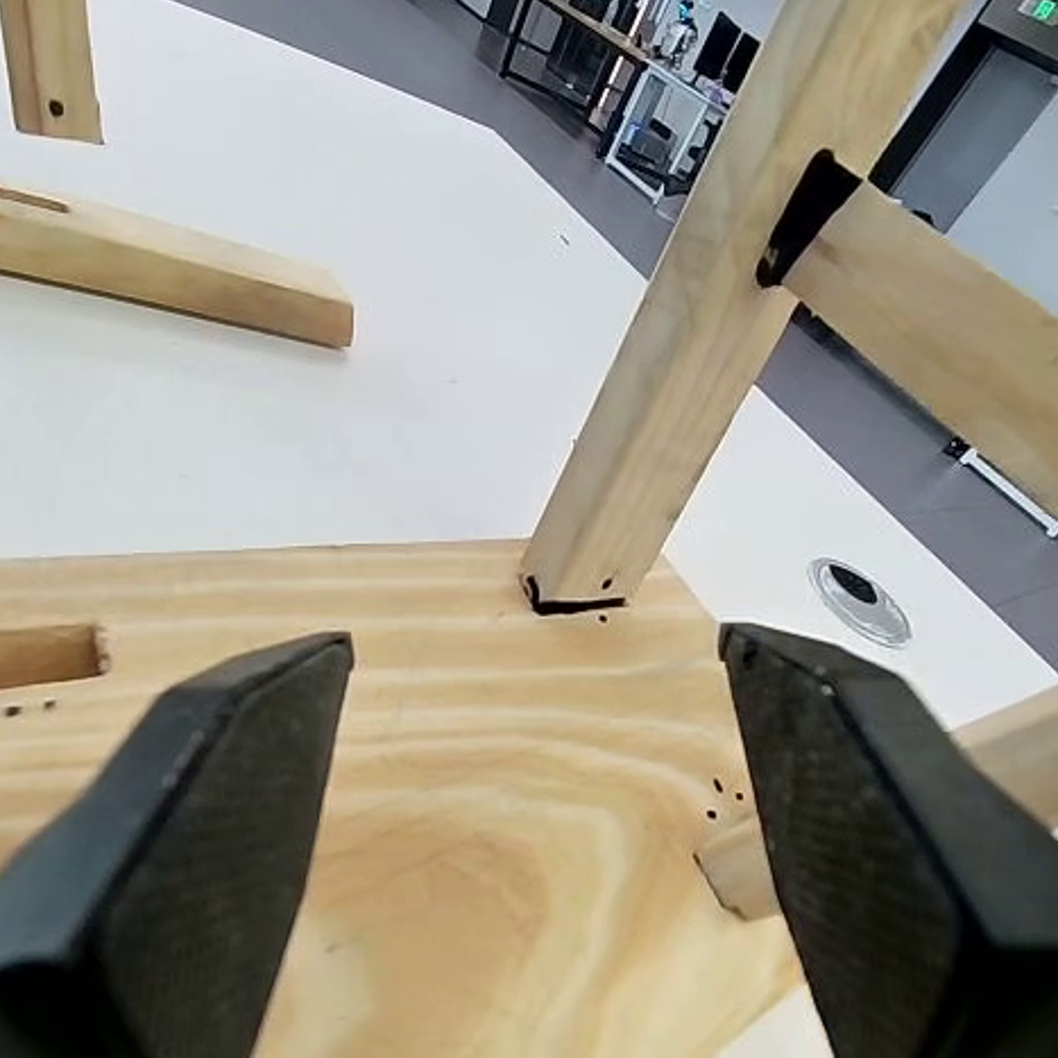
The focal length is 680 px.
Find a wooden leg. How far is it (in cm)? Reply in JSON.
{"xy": [852, 39], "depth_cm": 13.5}
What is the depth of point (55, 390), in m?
0.207
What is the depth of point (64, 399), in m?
0.206
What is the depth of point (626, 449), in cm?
17.8
